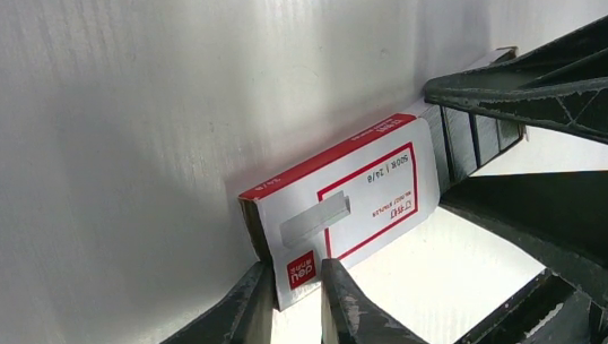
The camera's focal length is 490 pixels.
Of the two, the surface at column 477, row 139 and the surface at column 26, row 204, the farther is the surface at column 477, row 139.
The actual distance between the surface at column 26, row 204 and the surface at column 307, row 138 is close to 77 millimetres.
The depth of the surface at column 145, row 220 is 119 millimetres.
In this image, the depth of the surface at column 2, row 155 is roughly 97 millimetres.
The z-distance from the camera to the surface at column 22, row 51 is 95 millimetres.
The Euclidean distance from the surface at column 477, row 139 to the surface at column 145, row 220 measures 127 millimetres.
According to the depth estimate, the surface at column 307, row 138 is 147 millimetres from the camera.
